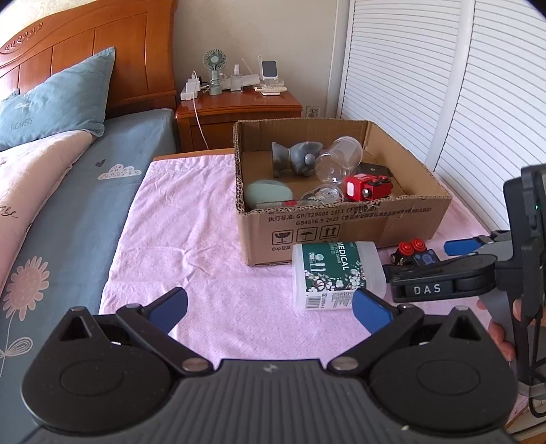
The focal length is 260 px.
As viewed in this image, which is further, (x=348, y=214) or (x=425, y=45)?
(x=425, y=45)

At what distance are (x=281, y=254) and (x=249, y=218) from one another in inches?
2.41

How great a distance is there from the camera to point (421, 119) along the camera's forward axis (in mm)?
682

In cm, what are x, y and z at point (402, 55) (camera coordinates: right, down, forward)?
(47.6, -62.5, 66.5)

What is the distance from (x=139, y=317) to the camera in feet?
0.268

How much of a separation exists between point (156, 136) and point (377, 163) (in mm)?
663

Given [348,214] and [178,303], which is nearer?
[178,303]

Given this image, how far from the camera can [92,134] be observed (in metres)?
0.683

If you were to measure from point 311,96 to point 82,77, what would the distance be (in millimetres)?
1130

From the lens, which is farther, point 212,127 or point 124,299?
point 212,127

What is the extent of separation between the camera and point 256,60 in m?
1.050

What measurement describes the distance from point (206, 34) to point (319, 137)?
954 mm

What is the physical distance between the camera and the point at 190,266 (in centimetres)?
27.0

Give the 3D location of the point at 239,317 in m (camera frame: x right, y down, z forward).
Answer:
(-0.029, 0.083, 0.230)

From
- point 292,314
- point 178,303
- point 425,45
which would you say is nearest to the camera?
point 178,303

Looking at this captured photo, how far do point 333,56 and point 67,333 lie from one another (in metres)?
1.433

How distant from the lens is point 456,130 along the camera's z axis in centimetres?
51.8

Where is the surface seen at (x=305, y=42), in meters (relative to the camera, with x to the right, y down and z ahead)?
(0.175, -0.935, 1.020)

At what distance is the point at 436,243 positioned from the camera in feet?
0.992

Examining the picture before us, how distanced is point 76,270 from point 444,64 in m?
1.019

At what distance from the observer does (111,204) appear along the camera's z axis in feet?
1.570

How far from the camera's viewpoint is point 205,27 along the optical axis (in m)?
0.880

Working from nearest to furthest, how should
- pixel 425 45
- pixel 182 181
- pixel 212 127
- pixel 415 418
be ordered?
pixel 415 418, pixel 182 181, pixel 425 45, pixel 212 127
